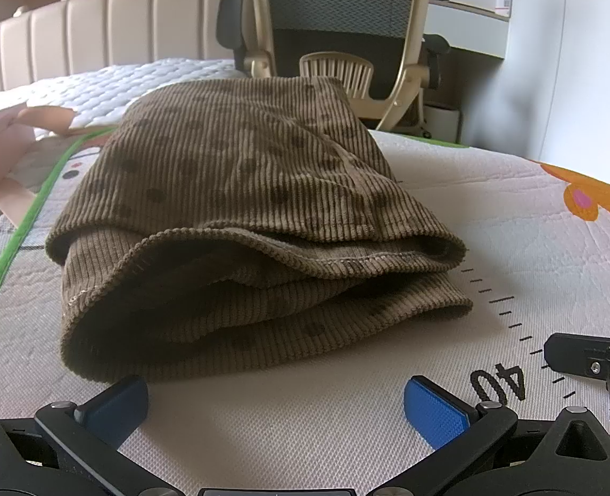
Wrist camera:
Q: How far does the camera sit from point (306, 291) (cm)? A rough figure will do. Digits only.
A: 17
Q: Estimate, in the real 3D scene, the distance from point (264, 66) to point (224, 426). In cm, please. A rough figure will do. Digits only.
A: 102
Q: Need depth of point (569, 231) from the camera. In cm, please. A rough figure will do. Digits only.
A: 29
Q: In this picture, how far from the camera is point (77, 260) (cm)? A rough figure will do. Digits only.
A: 15
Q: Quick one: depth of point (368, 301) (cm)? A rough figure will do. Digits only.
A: 19
